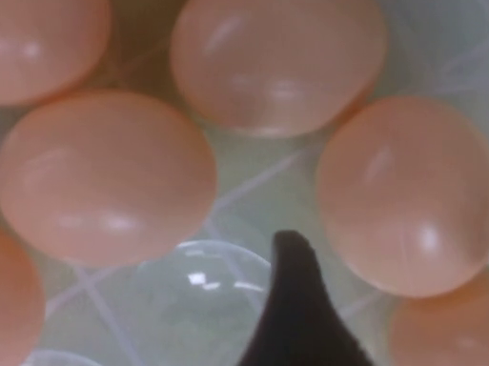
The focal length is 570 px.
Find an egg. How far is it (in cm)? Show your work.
Pixel: (408, 194)
Edge pixels: (409, 96), (409, 296)
Apparent span = 296 - 96 = 200 px
Physical span ≈ 5.3 cm
Distance from the camera = focal length × physical span / apparent span = 570 × 5.3 / 200 = 15.1 cm
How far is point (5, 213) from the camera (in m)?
0.144
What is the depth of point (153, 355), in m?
0.180
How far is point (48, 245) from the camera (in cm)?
14.2
